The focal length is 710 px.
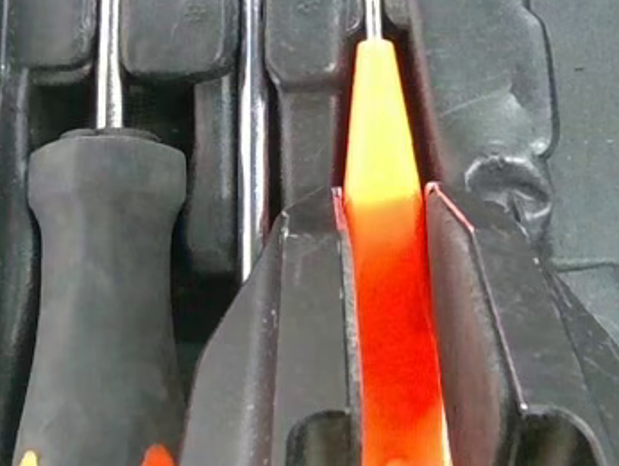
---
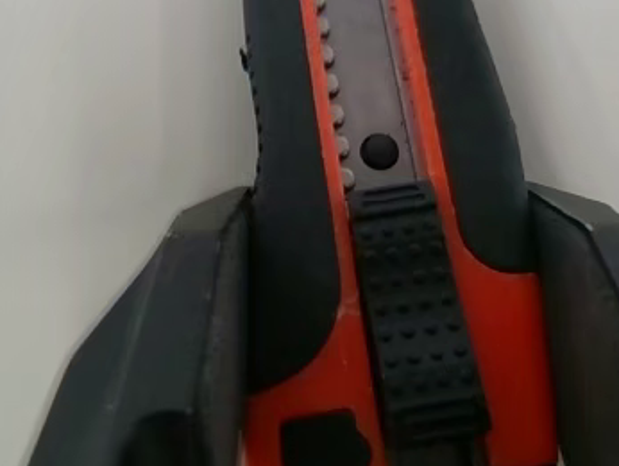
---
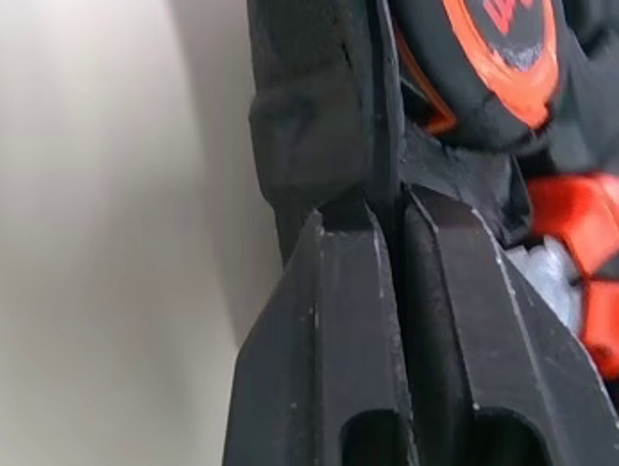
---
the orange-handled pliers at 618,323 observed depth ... 5.6 in.
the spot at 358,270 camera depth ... 2.9 in.
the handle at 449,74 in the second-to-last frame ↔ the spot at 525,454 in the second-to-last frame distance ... 1.9 in.
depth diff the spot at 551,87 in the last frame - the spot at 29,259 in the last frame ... 1.0 in.
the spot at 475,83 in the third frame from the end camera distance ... 4.2 in.
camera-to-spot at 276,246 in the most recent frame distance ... 5.4 in.
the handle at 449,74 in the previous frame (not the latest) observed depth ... 3.7 in.
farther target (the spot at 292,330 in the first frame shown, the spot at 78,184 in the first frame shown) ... The spot at 78,184 in the first frame shown.
